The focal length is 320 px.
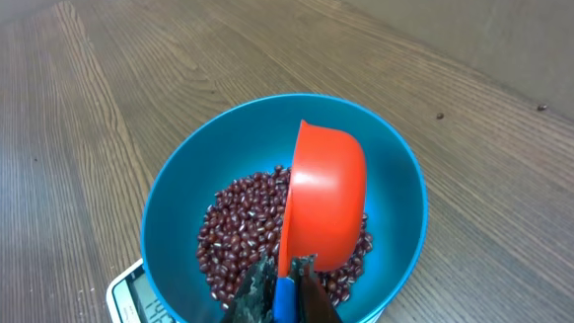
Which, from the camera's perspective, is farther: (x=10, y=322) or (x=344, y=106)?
(x=10, y=322)

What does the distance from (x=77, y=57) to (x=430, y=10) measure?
0.56m

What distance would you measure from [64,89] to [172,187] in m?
0.40

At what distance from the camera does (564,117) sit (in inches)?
12.21

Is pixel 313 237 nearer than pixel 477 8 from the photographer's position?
Yes

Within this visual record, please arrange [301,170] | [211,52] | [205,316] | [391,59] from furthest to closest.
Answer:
[211,52] > [391,59] > [205,316] > [301,170]

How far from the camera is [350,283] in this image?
20.8 cm

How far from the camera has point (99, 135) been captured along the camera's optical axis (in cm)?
41.0

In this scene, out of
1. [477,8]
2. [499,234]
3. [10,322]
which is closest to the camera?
[499,234]

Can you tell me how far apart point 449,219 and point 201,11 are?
0.53 m

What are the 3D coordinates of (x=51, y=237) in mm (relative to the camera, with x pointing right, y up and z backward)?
(-239, -77, -325)

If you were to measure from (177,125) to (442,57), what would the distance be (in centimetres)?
33.8

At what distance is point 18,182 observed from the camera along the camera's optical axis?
384mm

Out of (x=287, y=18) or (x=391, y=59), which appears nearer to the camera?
(x=391, y=59)

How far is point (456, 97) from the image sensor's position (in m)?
0.35

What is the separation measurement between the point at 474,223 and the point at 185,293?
0.23m

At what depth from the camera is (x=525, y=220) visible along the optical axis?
25.6 centimetres

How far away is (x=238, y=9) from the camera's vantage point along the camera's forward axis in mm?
555

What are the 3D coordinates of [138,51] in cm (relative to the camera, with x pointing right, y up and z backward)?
(-24.3, 17.9, -52.4)

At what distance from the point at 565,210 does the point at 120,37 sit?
0.66 metres

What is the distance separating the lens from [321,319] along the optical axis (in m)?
0.06

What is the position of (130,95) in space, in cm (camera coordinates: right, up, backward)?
(-22.0, 9.3, -45.2)

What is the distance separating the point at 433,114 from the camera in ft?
1.12
